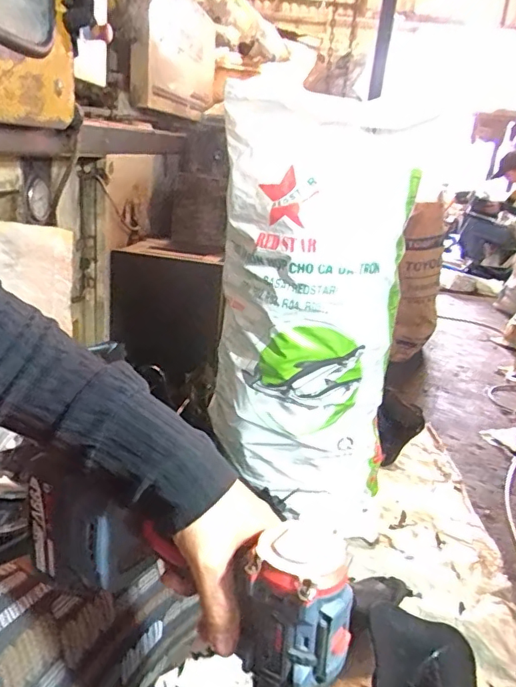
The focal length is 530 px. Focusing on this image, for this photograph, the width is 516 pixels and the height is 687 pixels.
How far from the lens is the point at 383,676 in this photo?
801 millimetres

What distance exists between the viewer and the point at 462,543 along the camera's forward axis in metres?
1.167

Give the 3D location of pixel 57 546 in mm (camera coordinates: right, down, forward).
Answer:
(-150, 152, 396)

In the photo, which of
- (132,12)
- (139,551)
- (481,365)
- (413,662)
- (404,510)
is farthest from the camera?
(481,365)

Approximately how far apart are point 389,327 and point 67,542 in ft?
2.738

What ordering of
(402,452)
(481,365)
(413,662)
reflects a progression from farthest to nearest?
(481,365) > (402,452) > (413,662)

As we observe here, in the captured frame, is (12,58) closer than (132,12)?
Yes

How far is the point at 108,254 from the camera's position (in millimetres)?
1611

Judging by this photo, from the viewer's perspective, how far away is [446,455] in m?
1.514

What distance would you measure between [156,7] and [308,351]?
82.02 inches

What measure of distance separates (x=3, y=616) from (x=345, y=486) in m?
0.830

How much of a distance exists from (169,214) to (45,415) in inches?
66.13

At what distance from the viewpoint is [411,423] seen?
1490 millimetres

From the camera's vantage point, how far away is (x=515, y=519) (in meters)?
1.291

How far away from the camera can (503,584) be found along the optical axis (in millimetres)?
1050

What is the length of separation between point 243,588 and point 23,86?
1022mm

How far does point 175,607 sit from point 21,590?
0.490 ft

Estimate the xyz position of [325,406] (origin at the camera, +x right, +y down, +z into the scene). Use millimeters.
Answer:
(134, 126, 1057)

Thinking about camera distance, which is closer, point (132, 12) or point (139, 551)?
point (139, 551)

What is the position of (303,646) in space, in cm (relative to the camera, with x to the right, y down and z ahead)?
(2.6, 17.3, 30.1)

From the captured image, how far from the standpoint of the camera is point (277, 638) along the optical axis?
302 mm

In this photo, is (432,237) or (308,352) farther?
(432,237)

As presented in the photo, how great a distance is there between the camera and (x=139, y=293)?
1691 mm
